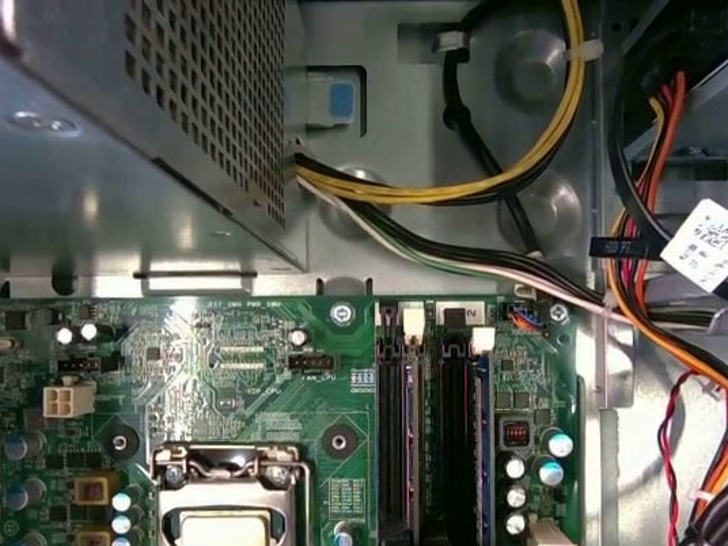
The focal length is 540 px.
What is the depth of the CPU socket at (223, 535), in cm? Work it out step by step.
Real span ≈ 4.7 cm
Opposite edges: (158, 538), (300, 532)
Apparent span = √((300 − 158)² + (538 − 532)²) = 142 px
Depth = focal length × real span ÷ apparent span = 540 × 4.7 ÷ 142 = 17.9 cm
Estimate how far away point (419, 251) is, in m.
0.177
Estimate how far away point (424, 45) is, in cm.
19.3
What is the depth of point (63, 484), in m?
0.183
